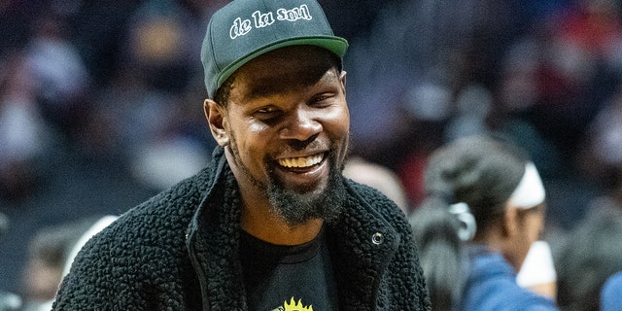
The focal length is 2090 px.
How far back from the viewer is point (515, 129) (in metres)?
16.8

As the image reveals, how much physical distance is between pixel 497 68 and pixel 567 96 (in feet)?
2.67

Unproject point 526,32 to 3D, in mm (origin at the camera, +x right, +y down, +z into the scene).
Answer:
(1926, -1100, 18687)

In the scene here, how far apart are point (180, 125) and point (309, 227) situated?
12.3 meters

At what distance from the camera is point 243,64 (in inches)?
180

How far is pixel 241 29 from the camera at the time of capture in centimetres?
461

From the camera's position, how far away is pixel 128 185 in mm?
17047

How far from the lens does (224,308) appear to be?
4.63 m

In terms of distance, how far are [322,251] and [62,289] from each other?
0.76m

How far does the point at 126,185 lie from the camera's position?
56.0 ft

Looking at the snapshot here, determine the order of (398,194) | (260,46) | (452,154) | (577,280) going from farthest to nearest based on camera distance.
1. (398,194)
2. (452,154)
3. (577,280)
4. (260,46)

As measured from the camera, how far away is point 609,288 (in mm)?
6031

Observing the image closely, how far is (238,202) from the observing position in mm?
4832

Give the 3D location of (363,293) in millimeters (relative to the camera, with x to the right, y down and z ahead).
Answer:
(127, 330, 5008)

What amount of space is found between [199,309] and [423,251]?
254cm

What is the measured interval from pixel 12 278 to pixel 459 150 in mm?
7240

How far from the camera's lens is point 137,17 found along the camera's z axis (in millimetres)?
18781

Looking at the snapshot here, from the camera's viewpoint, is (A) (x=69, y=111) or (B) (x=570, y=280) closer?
(B) (x=570, y=280)

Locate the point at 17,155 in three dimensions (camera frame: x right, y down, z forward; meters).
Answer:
(-2.35, 0.00, 16.75)

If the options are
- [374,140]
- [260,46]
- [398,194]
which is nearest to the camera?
[260,46]

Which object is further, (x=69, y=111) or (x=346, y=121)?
(x=69, y=111)

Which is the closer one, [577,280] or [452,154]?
[577,280]

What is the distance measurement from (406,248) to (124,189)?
11.8 metres
